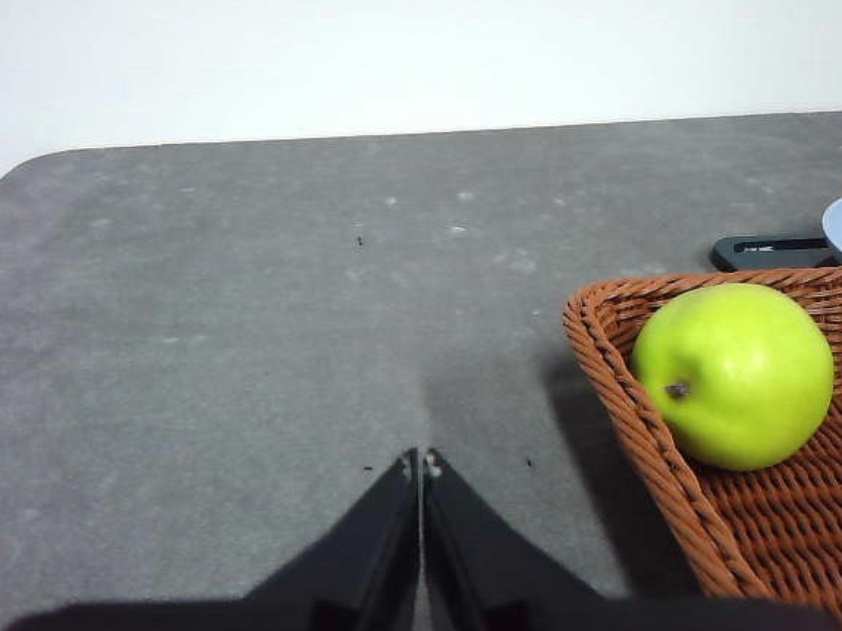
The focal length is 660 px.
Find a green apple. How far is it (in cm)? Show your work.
Location: (729, 358)
Endpoints: (690, 291), (790, 454)
Apparent size = sqrt((790 - 690)^2 + (454 - 291)^2) = 191 px
Physical size: about 7.0 cm
Depth = focal length * physical size / apparent size = 660 * 7.0 / 191 = 24.2 cm
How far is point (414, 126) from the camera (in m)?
0.740
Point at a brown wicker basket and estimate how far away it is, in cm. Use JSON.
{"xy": [785, 533], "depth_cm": 25.0}
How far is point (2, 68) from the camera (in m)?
0.655
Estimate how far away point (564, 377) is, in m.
0.359
